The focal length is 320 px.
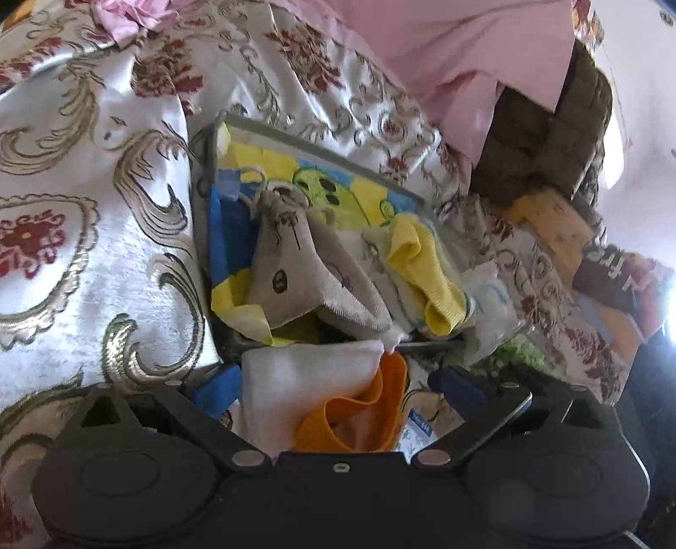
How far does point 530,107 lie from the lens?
2.083ft

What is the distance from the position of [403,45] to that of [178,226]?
2.989 feet

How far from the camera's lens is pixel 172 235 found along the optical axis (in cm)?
14.7

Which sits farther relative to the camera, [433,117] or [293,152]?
[433,117]

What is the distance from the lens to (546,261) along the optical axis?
0.589m

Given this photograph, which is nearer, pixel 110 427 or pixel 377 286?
pixel 110 427

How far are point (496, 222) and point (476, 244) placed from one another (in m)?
0.116

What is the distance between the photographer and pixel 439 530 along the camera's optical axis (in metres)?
0.040

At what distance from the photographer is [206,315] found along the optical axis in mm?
149

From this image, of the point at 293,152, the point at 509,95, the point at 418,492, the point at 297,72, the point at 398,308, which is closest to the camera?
the point at 418,492

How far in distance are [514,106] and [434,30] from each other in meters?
0.346

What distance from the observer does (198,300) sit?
149 millimetres

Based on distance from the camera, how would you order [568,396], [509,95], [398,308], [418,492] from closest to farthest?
[418,492], [568,396], [398,308], [509,95]

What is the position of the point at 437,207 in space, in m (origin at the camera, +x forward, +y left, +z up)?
(0.588, -0.187, 0.166)

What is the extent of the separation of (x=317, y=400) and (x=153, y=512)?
12.8 cm

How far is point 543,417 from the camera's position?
0.076 meters

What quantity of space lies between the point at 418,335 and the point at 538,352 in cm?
24.1

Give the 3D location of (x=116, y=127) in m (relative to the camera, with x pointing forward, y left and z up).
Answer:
(0.136, 0.137, 0.100)

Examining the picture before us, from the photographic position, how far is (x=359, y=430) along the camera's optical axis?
168 mm

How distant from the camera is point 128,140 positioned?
14.1 cm

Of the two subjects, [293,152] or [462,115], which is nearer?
[293,152]

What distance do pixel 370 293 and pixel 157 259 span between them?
13.0 centimetres

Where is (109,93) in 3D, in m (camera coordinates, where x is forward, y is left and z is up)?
(0.139, 0.159, 0.136)
